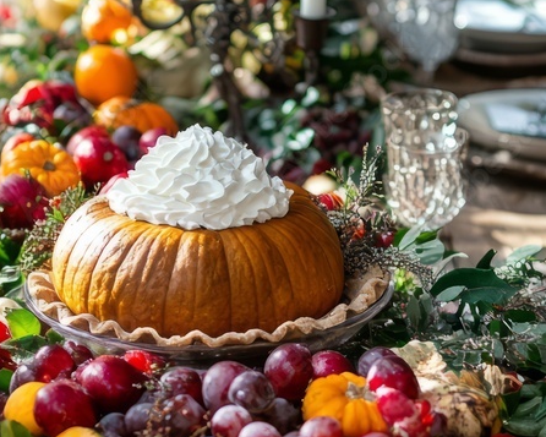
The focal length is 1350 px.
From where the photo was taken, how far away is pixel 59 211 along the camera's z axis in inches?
54.0

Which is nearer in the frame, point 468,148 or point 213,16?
point 213,16

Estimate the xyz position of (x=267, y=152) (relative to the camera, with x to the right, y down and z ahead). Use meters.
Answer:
(-0.01, -0.09, 1.78)

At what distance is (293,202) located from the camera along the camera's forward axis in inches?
50.3

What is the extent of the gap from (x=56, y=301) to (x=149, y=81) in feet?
2.56

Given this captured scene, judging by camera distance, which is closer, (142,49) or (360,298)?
(360,298)

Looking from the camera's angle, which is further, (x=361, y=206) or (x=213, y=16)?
(x=213, y=16)

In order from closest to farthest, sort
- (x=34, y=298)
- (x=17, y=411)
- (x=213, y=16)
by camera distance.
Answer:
1. (x=17, y=411)
2. (x=34, y=298)
3. (x=213, y=16)

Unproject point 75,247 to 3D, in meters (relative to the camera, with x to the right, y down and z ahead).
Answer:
(-0.18, 0.03, 1.22)

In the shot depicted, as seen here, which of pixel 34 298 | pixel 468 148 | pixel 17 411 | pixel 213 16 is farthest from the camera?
pixel 468 148

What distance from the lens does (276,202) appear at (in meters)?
1.23

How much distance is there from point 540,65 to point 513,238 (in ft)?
2.61

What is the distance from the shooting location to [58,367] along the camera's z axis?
3.65 feet

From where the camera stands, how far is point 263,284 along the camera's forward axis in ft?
3.89

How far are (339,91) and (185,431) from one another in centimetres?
105

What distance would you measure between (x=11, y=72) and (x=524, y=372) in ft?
3.55

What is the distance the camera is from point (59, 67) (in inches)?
78.9

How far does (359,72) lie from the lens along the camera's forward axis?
6.54 ft

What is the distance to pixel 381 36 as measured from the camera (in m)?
2.39

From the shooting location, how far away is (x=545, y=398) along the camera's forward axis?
46.3 inches

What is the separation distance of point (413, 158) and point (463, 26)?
105cm

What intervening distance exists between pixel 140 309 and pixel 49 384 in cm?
16

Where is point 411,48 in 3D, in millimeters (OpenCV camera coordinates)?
(221, -272, 2167)
